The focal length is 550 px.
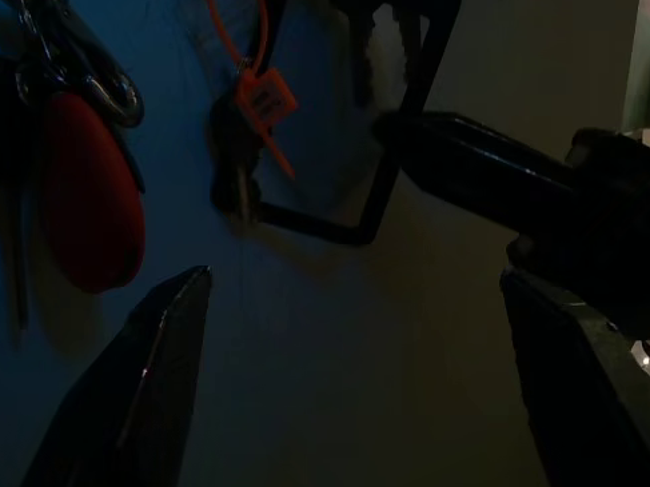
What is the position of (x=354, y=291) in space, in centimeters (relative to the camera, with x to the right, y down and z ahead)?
(1.4, 2.3, 26.7)

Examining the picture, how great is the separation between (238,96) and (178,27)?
0.030m

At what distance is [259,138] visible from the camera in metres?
0.201

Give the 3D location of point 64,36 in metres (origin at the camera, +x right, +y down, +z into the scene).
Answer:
(-0.065, -0.051, 0.132)

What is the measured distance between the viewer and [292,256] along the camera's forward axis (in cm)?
23.8

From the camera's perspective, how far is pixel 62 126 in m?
0.131

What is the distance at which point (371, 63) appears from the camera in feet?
0.744

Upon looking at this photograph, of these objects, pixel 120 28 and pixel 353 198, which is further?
pixel 353 198

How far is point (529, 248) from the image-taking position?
19.4cm

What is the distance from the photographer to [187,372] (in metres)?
0.094

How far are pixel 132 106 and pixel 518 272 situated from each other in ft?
0.348

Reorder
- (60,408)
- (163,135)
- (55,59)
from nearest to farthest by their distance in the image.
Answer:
(60,408), (55,59), (163,135)

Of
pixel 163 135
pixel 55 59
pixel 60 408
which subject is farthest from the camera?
pixel 163 135

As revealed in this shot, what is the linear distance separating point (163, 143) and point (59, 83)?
0.178 ft

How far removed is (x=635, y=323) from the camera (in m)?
0.178

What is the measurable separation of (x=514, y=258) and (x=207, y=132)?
12.3cm

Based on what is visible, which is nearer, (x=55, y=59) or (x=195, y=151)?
(x=55, y=59)

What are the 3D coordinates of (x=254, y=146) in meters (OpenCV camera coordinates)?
(-0.026, -0.036, 0.201)

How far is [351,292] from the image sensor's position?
0.873ft

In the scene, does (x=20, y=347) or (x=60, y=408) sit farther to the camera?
(x=20, y=347)

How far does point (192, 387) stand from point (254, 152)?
0.121 m

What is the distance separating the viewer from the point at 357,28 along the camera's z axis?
21.7cm
